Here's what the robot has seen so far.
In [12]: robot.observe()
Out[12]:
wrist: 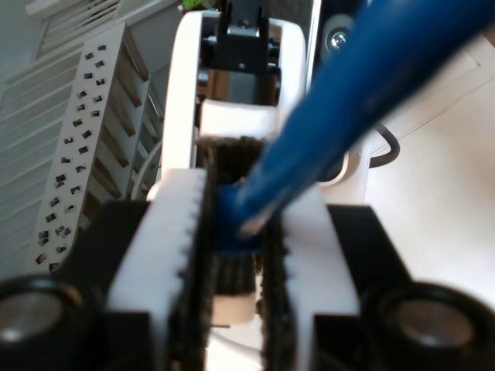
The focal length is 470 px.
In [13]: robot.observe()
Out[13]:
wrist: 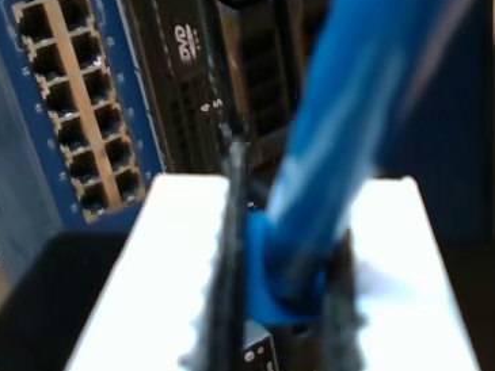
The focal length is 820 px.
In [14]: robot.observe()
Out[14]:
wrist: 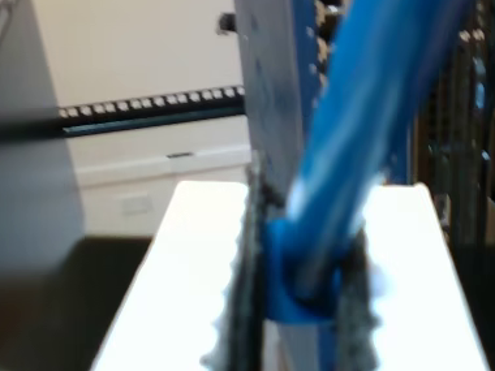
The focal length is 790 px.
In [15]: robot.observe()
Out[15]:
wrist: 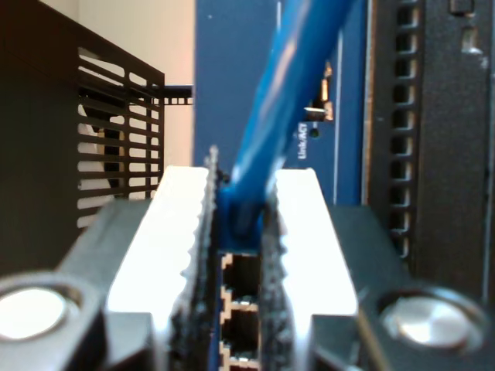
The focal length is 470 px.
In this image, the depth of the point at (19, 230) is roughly 0.30 m.
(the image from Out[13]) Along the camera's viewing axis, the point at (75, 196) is 0.33 m out.
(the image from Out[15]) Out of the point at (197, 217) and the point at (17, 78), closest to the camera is the point at (197, 217).
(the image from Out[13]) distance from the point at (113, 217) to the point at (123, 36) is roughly 0.07 m
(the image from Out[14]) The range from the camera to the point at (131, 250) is 0.09 m.
